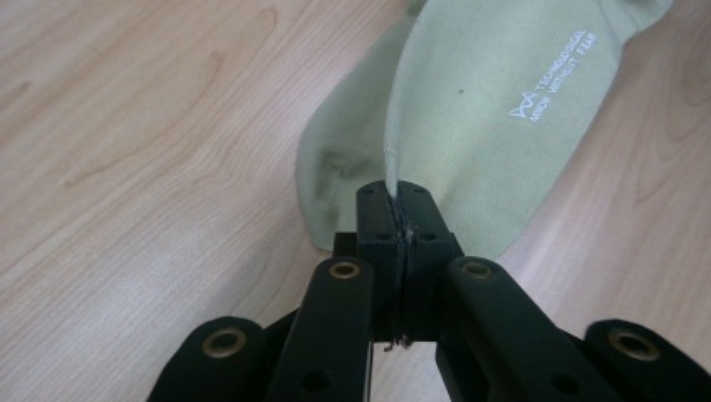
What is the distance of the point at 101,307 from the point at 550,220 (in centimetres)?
21.0

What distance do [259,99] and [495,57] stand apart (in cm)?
11.6

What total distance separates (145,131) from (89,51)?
0.060 m

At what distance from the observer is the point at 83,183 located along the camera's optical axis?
170 mm

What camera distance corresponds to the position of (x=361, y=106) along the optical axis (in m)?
0.183

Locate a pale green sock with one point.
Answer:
(493, 126)

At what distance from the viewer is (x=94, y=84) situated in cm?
18.7

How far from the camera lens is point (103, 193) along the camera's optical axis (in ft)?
0.554

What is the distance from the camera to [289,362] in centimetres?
5.1

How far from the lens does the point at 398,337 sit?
8.3cm

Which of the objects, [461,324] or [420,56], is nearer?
[461,324]

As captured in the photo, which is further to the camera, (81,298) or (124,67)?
(124,67)

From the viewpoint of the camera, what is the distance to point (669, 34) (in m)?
0.224

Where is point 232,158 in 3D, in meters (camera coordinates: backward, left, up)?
(-0.178, 0.060, 0.021)

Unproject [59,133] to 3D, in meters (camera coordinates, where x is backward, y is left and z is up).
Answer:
(-0.177, 0.145, 0.033)

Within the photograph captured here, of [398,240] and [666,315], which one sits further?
[666,315]

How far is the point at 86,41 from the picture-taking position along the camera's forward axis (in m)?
0.194

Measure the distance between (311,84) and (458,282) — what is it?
0.153 m
